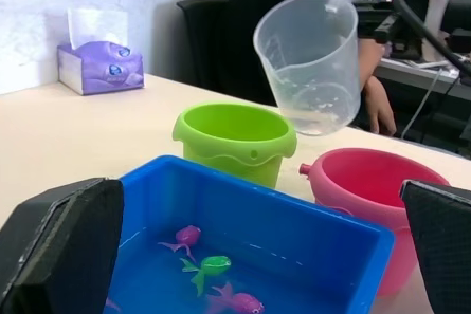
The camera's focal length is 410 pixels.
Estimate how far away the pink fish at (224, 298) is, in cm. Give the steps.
Actual size ≈ 3.5 cm
Opposite edges: (207, 299), (256, 298)
Size in the image = √((256 - 207)² + (299 - 298)²) = 49 px
Depth = focal length × actual size / size in the image = 410 × 3.5 / 49 = 29.3 cm
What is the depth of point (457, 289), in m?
0.074
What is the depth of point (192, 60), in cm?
103.0
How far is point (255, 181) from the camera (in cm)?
36.3
